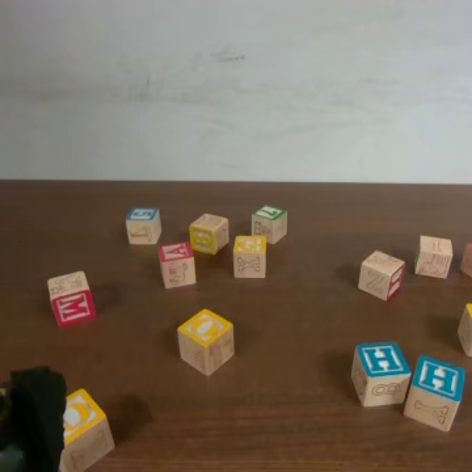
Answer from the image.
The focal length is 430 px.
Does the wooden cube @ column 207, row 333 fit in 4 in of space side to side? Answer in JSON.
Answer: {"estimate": true}
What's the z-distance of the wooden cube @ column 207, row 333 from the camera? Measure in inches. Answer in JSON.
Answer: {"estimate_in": 12.2}
